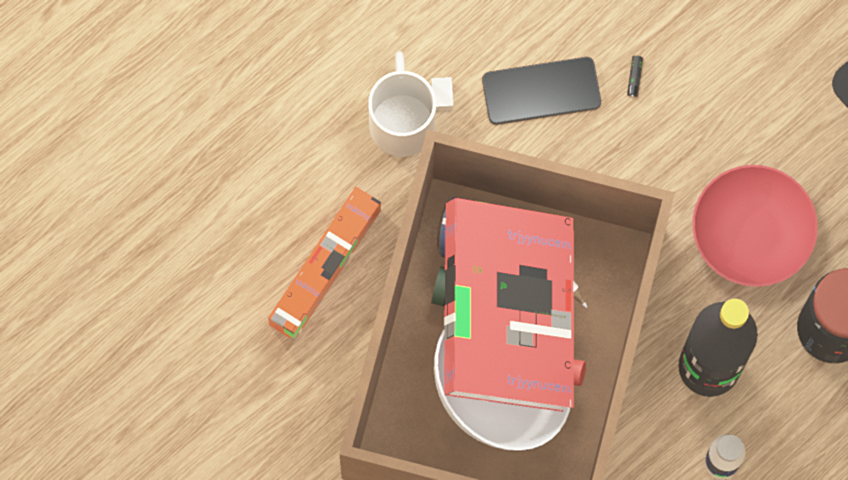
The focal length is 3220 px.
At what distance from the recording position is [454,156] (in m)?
3.825

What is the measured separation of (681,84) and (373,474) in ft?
2.090

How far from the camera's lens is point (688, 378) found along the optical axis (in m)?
3.850

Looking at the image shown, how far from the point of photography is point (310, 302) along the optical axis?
3.866 m

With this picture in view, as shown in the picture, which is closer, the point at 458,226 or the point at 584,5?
the point at 458,226

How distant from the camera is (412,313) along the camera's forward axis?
12.814 feet

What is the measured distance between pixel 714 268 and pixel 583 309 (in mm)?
166

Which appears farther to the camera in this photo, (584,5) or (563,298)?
(584,5)

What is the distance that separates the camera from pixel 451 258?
371.4cm

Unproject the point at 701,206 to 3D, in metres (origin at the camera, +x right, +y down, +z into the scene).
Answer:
(0.338, -0.041, 3.917)

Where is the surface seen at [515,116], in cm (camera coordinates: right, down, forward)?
(11.3, -15.2, 396.1)

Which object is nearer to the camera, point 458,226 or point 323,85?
point 458,226

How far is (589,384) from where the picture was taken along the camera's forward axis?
388.7cm

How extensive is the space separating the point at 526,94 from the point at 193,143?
41.4 centimetres

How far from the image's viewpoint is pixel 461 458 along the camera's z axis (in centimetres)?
386.4

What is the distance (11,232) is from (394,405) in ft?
1.688

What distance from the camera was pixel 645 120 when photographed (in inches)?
156.29
